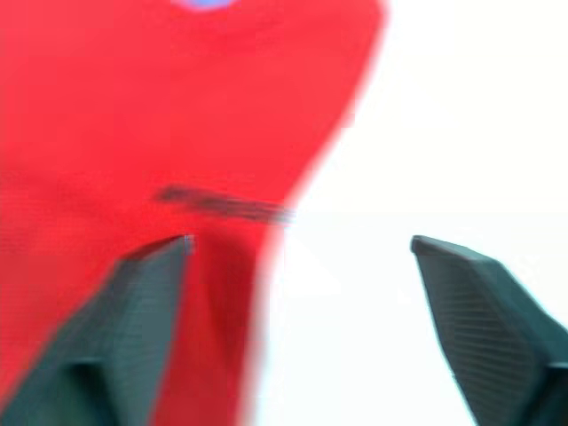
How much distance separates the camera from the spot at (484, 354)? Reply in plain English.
The spot at (484, 354) has a depth from the camera of 0.068 metres.
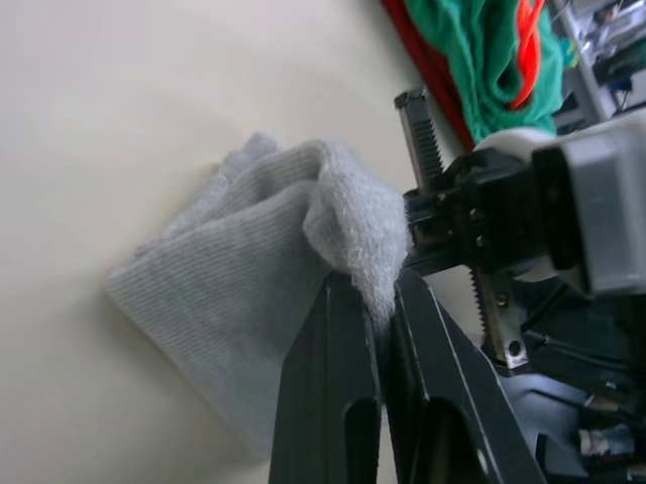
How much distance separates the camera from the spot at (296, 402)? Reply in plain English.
The spot at (296, 402) has a depth from the camera of 0.060 metres.
